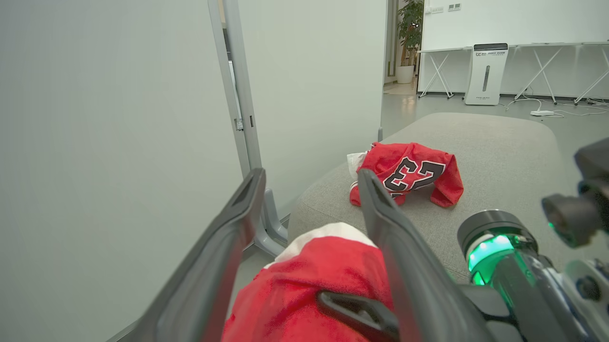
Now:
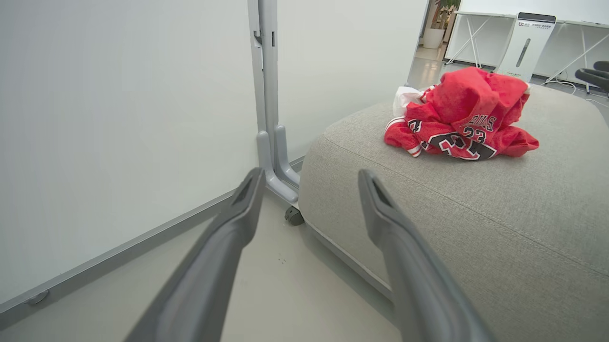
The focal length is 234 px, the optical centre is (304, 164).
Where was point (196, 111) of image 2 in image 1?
[191, 192]
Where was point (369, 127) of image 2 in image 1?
[338, 189]
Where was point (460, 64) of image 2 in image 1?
[433, 95]
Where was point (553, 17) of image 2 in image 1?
[504, 44]
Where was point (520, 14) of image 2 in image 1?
[475, 46]
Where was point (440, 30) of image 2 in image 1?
[410, 66]
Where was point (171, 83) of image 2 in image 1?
[168, 174]
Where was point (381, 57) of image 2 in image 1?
[351, 112]
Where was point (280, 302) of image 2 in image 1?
out of view
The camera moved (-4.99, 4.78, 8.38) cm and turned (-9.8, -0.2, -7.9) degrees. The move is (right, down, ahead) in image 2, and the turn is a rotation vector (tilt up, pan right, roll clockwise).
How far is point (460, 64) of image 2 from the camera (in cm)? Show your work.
Match in image 1: (433, 95)
Lens distortion: small
Without the rotation = (433, 95) rotated by (9.8, 0.2, 7.9) degrees = (454, 69)
Parallax in x = 454 − 460 = -6 px, too small to triangulate
Estimated depth ≈ 305.3 cm
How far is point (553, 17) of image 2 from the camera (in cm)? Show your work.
Match in image 1: (504, 44)
Lens distortion: too large to triangulate
Estimated depth ≈ 193.3 cm
